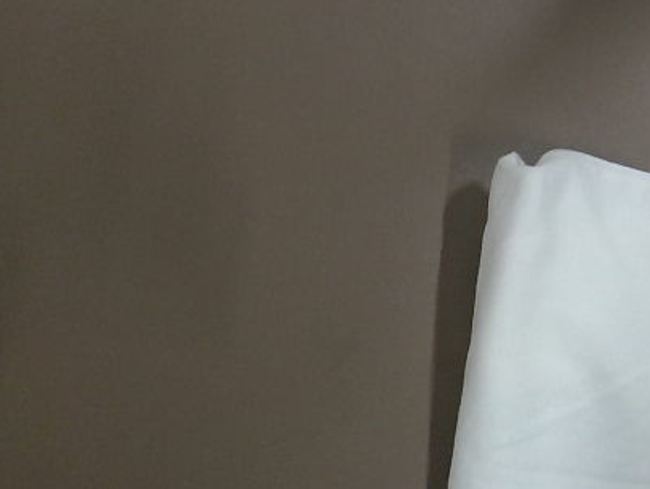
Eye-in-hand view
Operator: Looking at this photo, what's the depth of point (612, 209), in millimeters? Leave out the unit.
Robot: 345
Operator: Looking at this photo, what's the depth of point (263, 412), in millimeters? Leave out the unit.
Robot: 290
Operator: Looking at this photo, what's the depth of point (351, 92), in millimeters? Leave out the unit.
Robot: 335
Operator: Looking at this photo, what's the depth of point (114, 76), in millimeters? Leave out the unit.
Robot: 313
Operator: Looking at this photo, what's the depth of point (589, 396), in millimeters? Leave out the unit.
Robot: 318
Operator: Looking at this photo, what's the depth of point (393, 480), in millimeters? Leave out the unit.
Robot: 294
